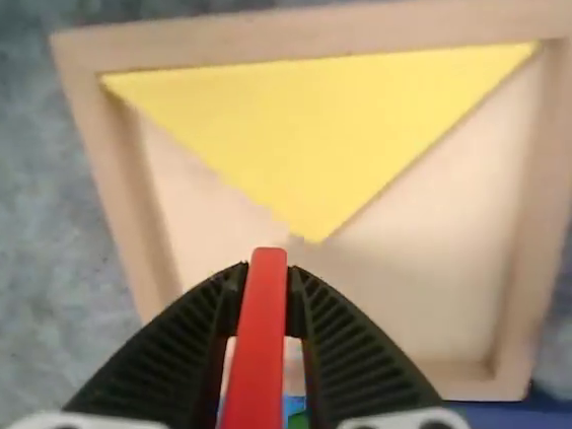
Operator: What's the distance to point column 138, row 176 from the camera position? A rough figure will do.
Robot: The depth is 13 cm.
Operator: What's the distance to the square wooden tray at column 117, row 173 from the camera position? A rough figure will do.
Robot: The depth is 13 cm.
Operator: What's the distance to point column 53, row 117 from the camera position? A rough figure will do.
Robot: The depth is 13 cm.
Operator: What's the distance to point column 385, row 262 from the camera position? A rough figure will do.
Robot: The depth is 14 cm.
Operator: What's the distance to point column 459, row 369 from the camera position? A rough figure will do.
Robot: The depth is 16 cm.
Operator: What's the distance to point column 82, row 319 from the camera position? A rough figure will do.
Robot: The depth is 17 cm.
